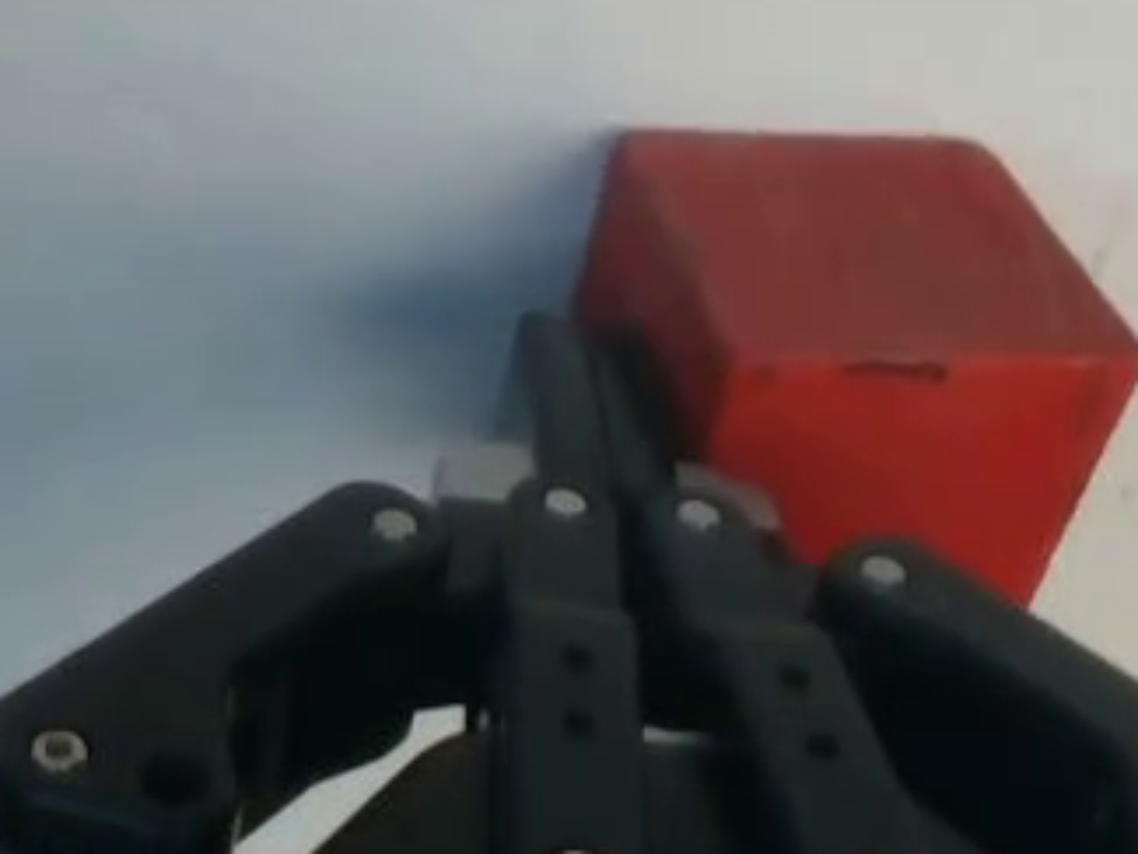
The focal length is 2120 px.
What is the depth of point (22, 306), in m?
0.27
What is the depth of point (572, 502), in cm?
19.5
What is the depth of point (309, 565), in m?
0.18
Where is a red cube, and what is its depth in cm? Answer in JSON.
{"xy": [859, 341], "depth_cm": 23.4}
